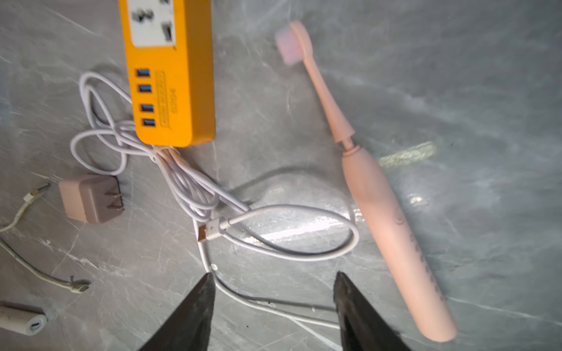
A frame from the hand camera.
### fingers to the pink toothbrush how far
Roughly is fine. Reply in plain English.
The gap between the jaw tips and the pink toothbrush is about 79 mm.

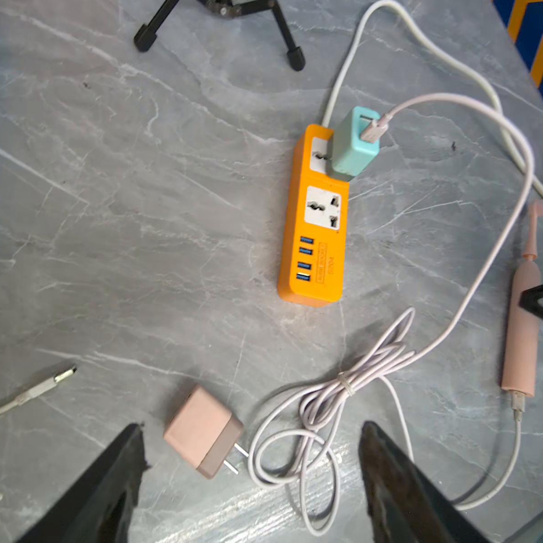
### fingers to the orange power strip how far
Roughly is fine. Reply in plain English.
The gap between the jaw tips and the orange power strip is about 200 mm.

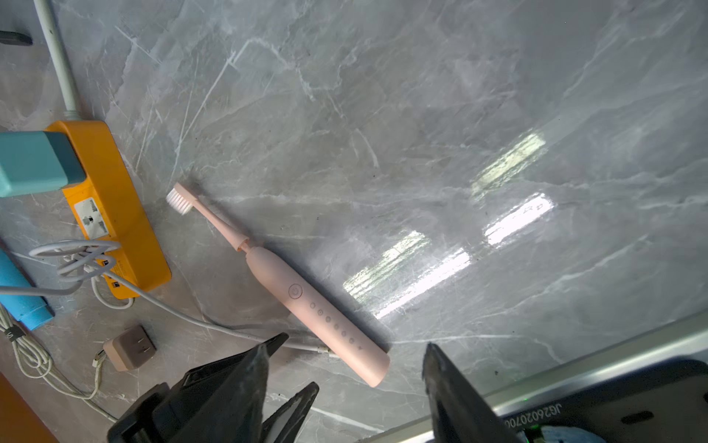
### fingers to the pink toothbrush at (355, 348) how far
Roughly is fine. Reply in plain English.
The gap between the jaw tips and the pink toothbrush is about 101 mm.

